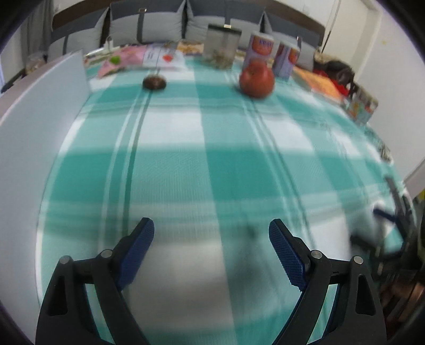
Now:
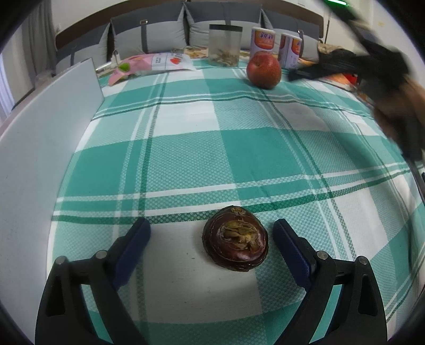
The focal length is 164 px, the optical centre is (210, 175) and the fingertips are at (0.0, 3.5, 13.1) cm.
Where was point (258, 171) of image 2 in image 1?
[238, 190]
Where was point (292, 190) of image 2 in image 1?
[267, 212]
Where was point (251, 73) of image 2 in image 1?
[243, 82]
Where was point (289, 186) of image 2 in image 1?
[266, 207]
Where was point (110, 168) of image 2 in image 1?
[94, 175]
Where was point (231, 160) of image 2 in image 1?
[212, 176]
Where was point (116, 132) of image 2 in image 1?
[101, 134]
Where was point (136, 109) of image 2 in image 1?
[123, 108]
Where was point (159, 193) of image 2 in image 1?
[142, 205]
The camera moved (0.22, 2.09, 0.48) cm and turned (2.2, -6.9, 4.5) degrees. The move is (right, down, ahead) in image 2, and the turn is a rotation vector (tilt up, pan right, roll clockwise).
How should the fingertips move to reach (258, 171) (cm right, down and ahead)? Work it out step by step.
In image 1: (238, 190)
Lens distortion: small
With the camera's turn undone = (238, 190) rotated by (-2.2, 6.9, -4.5) degrees = (260, 194)
Shift in y = 194 − 171 = 23 px
Pixels from centre = 194 − 175 = 19 px
Depth = (focal length × move down − pixels from centre × move ahead) ÷ shift = (164 × 2.09 − 19 × 0.48) ÷ 23 = (342.76 − 9.12) ÷ 23 = 333.64 ÷ 23 = 14.5 cm
Right of the camera ≈ 4.4 cm
Down from the camera ≈ -0.4 cm
From the fingertips = (right, down, depth) − fingertips = (4.4, -0.4, 14.5) − (0.0, 3.5, 13.1) = (4.4, -3.9, 1.4) cm
Between the fingers? no
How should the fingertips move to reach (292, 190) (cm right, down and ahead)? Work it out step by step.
In image 1: (267, 212)
Lens distortion: small
With the camera's turn undone = (267, 212) rotated by (-2.2, 6.9, -4.5) degrees = (294, 215)
Shift in y = 215 − 190 = 25 px
Pixels from centre = 215 − 175 = 40 px
Depth = (focal length × move down − pixels from centre × move ahead) ÷ shift = (164 × 2.09 − 40 × 0.48) ÷ 25 = (342.76 − 19.2) ÷ 25 = 323.56 ÷ 25 = 12.9 cm
Right of the camera ≈ 7.0 cm
Down from the camera ≈ 1.3 cm
From the fingertips = (right, down, depth) − fingertips = (7.0, 1.3, 12.9) − (0.0, 3.5, 13.1) = (7.0, -2.2, -0.2) cm
Between the fingers? no
